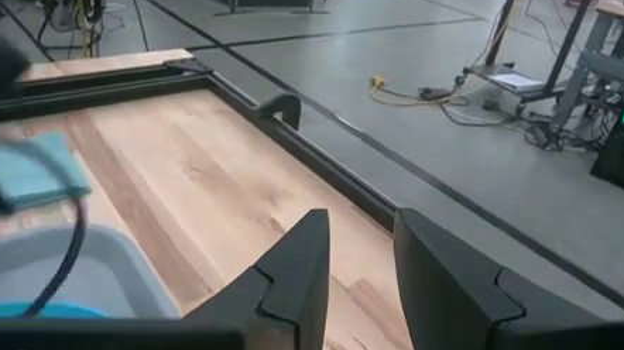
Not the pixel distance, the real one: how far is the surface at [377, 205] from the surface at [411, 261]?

1.4 ft

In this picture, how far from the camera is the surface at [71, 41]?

9.7 ft

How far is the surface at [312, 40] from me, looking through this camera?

12.8 ft

